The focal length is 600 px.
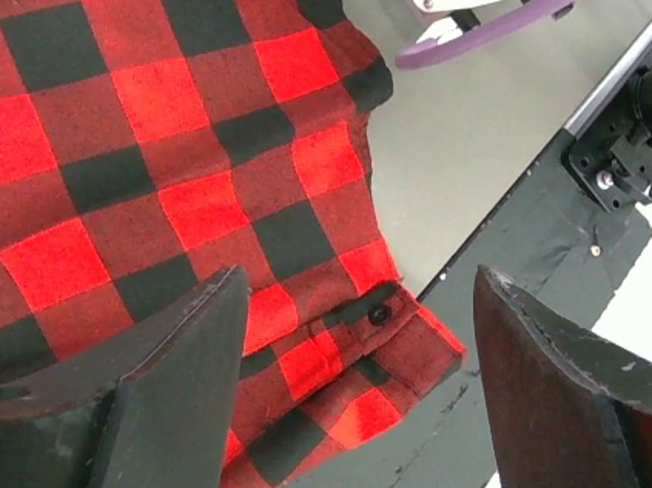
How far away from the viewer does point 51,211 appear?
0.988ft

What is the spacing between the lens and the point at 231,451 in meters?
0.327

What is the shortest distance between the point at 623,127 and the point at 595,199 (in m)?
0.061

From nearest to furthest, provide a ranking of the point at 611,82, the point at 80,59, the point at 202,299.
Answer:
the point at 202,299, the point at 80,59, the point at 611,82

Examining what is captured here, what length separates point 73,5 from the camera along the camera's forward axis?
0.309 metres

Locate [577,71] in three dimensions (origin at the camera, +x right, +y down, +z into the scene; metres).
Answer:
(0.190, -0.130, 0.438)

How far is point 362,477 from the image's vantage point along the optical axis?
35.9cm

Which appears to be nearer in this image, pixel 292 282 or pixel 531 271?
pixel 292 282

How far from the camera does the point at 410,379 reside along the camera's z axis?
321 millimetres

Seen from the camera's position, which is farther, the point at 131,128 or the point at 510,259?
the point at 510,259

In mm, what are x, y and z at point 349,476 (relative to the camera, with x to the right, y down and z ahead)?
(14, 134, 356)

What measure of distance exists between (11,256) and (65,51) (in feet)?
0.352

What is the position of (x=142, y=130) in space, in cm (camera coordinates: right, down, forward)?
(-9.7, -6.1, 32.1)

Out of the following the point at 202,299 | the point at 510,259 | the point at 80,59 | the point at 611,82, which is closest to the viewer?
the point at 202,299

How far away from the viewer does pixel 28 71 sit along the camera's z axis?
30.1cm

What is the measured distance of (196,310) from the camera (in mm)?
114

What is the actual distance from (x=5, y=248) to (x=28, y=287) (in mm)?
23

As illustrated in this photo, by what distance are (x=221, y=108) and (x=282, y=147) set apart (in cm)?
4.1

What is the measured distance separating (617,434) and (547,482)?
3.0 centimetres

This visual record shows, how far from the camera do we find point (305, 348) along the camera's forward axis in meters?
0.348

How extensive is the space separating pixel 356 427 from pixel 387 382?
0.028 metres

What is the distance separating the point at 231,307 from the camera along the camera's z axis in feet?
0.438

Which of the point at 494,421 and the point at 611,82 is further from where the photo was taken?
the point at 611,82
